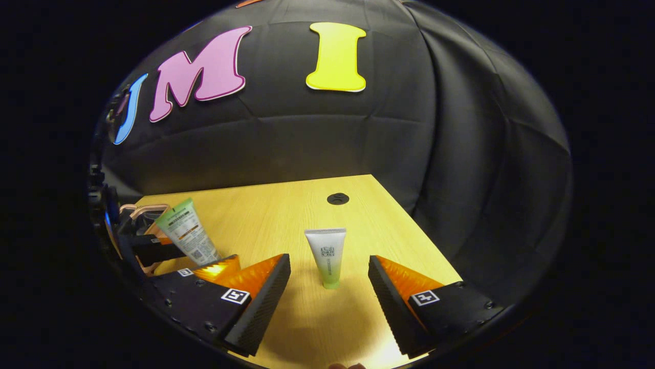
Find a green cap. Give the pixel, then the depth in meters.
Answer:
(331,285), 0.173 meters

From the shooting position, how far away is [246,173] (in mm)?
450

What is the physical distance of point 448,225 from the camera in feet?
1.573

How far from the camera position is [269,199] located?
41.1 centimetres

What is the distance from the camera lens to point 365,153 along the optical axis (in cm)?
47.6

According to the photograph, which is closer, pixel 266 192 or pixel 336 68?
pixel 336 68

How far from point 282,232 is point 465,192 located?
564mm

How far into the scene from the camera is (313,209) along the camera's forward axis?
36.3cm

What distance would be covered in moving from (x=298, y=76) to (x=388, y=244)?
458 millimetres

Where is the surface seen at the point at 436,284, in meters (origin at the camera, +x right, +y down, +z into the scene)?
(0.072, 0.072, 0.074)

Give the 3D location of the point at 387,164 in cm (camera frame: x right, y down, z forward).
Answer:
(19.3, -9.2, 50.8)

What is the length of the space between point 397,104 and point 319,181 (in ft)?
1.184

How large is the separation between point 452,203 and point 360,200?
37.0 centimetres

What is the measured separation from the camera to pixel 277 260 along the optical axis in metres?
0.128

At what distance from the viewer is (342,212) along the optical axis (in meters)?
0.343

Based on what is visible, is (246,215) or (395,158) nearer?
(246,215)

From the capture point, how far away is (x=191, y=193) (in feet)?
1.498

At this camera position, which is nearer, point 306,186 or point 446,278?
point 446,278
